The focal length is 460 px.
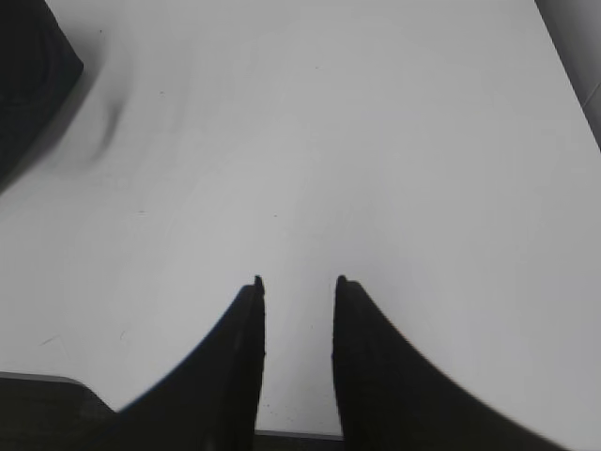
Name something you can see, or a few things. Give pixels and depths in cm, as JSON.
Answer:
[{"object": "bag", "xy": [33, 67], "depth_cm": 39.8}]

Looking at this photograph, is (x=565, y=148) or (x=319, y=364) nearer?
(x=319, y=364)

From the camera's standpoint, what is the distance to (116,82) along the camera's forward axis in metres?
0.504

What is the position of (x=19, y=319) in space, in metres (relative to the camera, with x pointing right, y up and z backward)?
(-0.211, -0.083, -0.346)

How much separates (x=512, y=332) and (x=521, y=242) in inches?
3.30

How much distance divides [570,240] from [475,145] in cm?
12.4

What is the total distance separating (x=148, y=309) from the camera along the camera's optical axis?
352 millimetres

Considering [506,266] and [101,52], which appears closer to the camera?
[506,266]

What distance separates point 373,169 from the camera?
17.29 inches

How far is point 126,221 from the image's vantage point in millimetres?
400

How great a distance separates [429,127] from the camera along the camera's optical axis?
1.553 feet

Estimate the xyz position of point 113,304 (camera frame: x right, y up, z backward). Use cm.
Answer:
(-14.5, -7.4, -35.4)

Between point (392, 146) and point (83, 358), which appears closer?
point (83, 358)

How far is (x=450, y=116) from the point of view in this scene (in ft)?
1.585

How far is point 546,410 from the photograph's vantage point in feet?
1.036

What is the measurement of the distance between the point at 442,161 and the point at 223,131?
0.719ft

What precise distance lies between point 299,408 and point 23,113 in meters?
0.337

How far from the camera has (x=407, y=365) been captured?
0.263 ft
